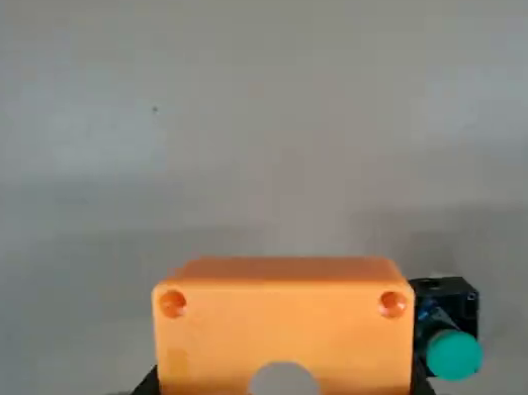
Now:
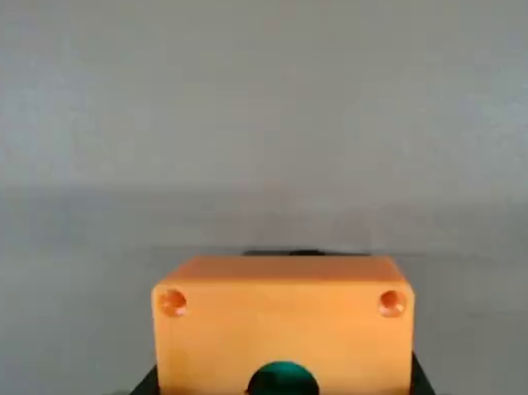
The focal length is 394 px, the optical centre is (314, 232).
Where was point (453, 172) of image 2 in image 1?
[507, 226]
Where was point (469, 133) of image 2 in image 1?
[515, 204]
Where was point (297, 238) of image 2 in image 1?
[418, 273]
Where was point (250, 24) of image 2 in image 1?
[385, 157]
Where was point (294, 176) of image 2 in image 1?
[415, 239]
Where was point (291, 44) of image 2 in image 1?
[409, 165]
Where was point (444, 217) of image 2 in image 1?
[503, 252]
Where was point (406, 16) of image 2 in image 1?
[474, 142]
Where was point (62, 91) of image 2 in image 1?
[277, 205]
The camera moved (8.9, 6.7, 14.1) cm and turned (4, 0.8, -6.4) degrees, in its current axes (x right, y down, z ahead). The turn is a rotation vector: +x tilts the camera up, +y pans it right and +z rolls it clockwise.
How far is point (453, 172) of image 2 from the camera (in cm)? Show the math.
Match in image 1: (507, 226)
Lens distortion: small
With the camera's turn undone = (507, 226) rotated by (-4, -0.8, 6.4) degrees = (499, 275)
Shift in y = 275 - 172 = 103 px
Pixels from centre = 275 - 232 = 43 px
Depth = (focal length * move down - pixels from centre * move ahead) / shift = (394 * 6.7 - 43 * 14.1) / 103 = (2639.8 - 606.3) / 103 = 2033.5 / 103 = 19.7 cm
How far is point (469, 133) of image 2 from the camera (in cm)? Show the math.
Match in image 1: (515, 204)
Lens distortion: small
With the camera's turn undone = (515, 204) rotated by (-4, -0.8, 6.4) degrees = (508, 254)
Shift in y = 254 - 133 = 121 px
Pixels from centre = 254 - 232 = 22 px
Depth = (focal length * move down - pixels from centre * move ahead) / shift = (394 * 6.7 - 22 * 14.1) / 121 = (2639.8 - 310.2) / 121 = 2329.6 / 121 = 19.3 cm
